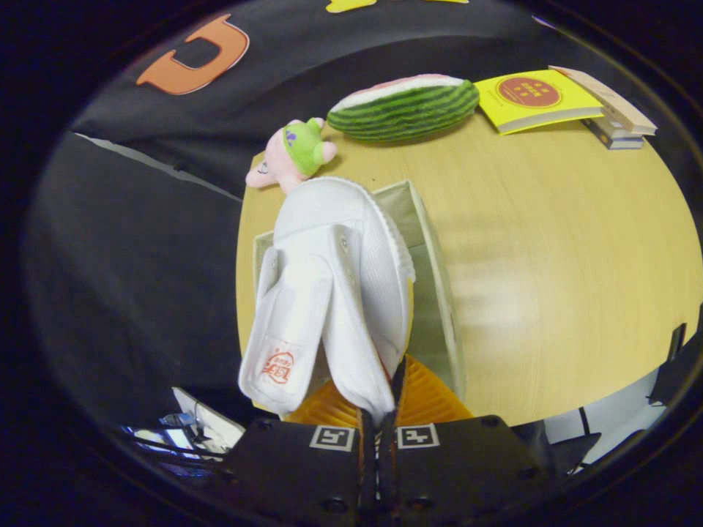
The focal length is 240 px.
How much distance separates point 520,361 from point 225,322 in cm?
96.7

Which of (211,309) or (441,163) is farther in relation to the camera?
(211,309)

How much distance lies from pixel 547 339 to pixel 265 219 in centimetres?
62.8

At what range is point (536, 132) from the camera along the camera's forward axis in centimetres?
28.3

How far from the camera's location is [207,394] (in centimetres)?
68.0

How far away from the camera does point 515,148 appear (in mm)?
304

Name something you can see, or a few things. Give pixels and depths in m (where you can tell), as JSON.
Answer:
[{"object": "wooden table", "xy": [557, 277], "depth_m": 0.244}, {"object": "white canvas shoe", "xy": [331, 293]}, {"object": "open pale-green storage box", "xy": [432, 293]}, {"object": "watermelon-slice plush", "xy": [404, 107], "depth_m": 0.294}, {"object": "yellow book", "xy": [534, 99]}]

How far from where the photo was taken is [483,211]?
31.8cm

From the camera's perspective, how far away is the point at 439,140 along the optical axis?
378 millimetres

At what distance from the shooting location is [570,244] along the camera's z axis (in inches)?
9.42

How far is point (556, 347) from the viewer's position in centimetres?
21.9

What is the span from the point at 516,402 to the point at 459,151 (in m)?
0.503

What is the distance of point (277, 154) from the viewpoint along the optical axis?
41.1cm

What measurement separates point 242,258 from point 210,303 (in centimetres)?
40.7

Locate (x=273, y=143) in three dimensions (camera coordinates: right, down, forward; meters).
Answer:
(-0.167, -0.283, 0.406)

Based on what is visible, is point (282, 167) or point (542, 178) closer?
point (542, 178)

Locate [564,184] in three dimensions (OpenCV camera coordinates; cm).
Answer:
(35.8, -16.1, 25.2)

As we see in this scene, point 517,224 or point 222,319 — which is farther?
point 222,319
